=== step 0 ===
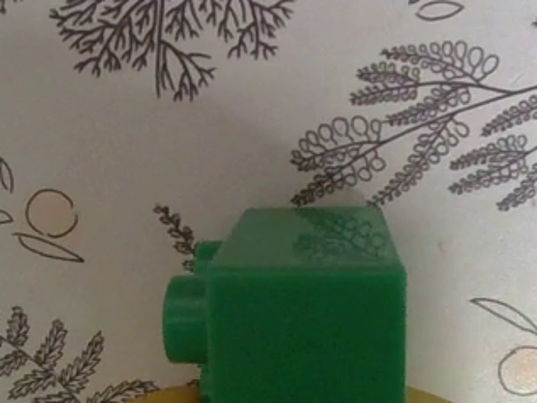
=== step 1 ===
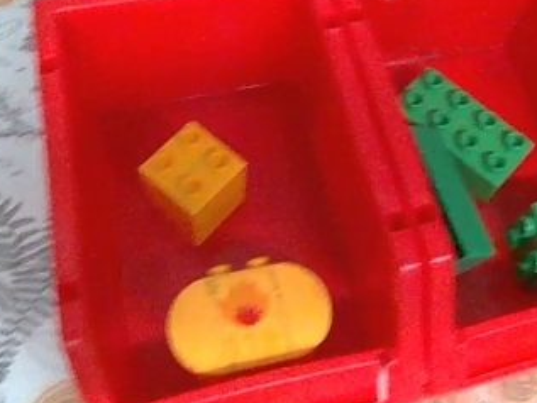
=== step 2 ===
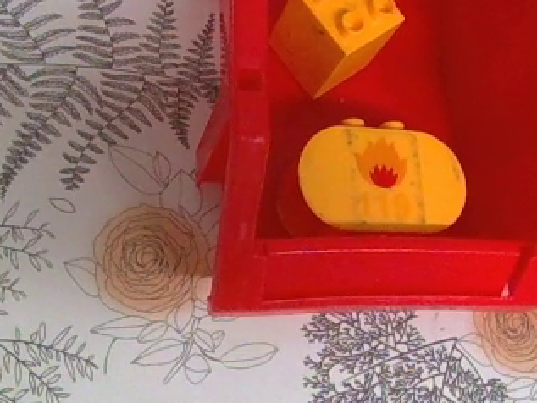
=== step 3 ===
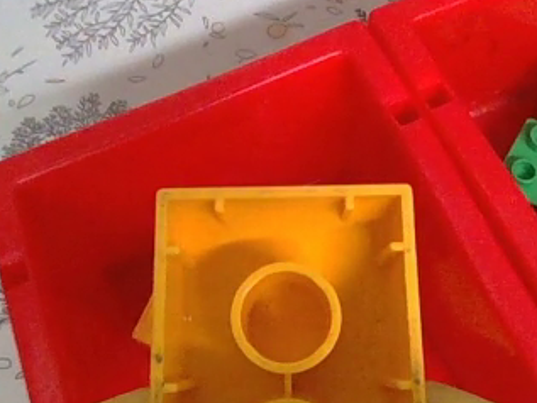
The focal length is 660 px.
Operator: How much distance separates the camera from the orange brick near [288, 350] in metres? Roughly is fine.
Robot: Approximately 0.09 m.
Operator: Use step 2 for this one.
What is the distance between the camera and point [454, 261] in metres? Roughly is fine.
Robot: Approximately 0.22 m.
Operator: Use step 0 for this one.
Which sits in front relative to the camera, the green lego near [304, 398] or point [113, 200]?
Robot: The green lego near [304, 398].
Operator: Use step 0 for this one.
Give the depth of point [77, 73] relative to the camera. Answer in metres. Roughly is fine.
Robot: Approximately 0.09 m.
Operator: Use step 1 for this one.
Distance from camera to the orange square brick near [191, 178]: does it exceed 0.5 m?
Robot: No.
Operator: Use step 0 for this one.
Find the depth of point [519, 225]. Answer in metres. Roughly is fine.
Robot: Approximately 0.09 m.
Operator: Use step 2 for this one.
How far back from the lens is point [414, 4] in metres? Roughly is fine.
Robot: Approximately 0.30 m.
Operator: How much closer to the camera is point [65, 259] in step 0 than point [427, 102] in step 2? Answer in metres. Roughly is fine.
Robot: 0.18 m.
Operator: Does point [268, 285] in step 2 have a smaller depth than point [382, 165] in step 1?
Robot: Yes.
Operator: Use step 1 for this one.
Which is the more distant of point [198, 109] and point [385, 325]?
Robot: Point [198, 109].
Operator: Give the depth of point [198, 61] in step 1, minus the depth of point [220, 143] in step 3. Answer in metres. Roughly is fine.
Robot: 0.10 m.
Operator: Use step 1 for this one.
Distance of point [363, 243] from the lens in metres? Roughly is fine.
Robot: Approximately 0.26 m.
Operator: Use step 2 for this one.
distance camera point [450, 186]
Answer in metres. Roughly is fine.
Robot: Approximately 0.23 m.
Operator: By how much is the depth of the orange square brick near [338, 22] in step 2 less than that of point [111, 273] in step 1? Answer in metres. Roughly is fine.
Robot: 0.04 m.
